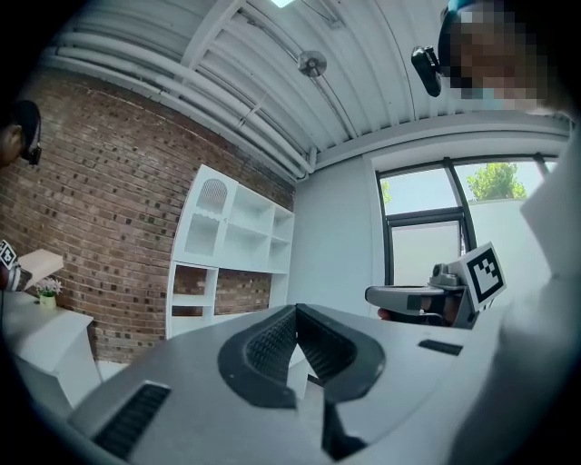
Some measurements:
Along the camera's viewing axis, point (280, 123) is 1.4 metres out.
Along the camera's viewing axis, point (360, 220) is 1.3 metres out.
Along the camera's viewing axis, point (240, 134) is 1.2 metres out.
